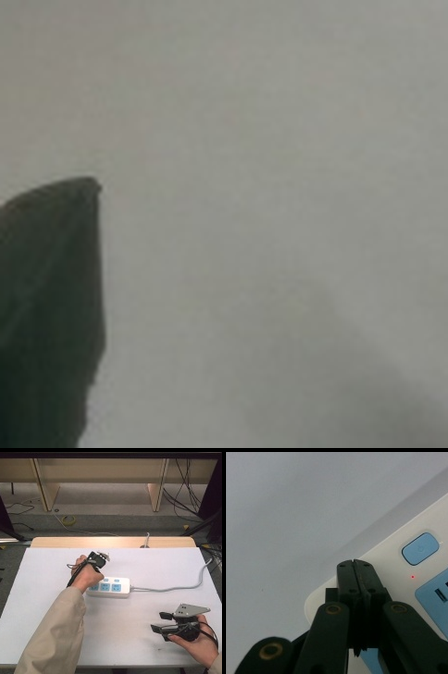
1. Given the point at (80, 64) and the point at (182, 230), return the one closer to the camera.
Should be the point at (182, 230).
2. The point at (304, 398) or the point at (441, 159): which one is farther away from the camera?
The point at (441, 159), by depth.
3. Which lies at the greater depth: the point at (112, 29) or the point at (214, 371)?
Looks like the point at (112, 29).
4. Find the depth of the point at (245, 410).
I'd say 14.6 centimetres.
